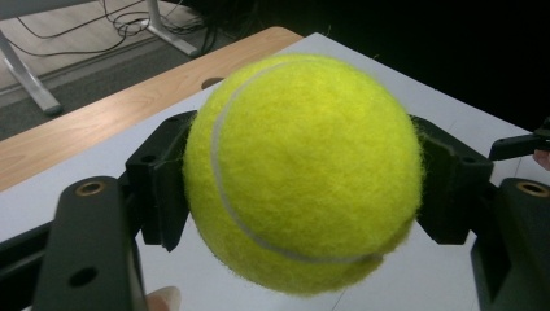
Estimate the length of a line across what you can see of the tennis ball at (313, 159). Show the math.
Real span ≈ 5.3 cm
Edge pixels: (219, 259), (382, 87)
Span in pixels = √((382 - 219)² + (259 - 87)²) = 237 px
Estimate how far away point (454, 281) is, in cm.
25.9
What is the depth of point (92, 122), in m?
0.375
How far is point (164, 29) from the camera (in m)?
1.856
